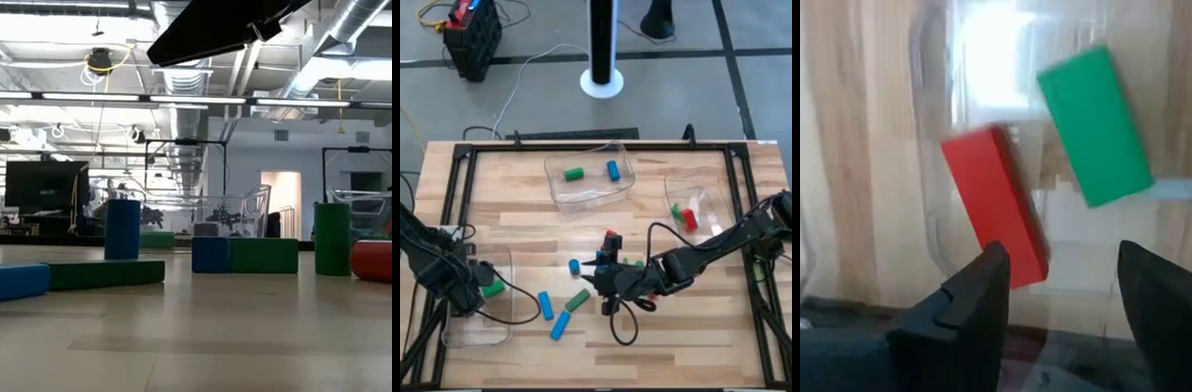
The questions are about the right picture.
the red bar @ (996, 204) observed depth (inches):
6
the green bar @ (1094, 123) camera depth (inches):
5
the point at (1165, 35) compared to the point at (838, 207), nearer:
point at (1165, 35)
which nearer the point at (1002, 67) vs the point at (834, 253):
point at (1002, 67)
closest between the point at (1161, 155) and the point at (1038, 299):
point at (1161, 155)
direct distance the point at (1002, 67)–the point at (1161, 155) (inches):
3
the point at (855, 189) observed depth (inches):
7
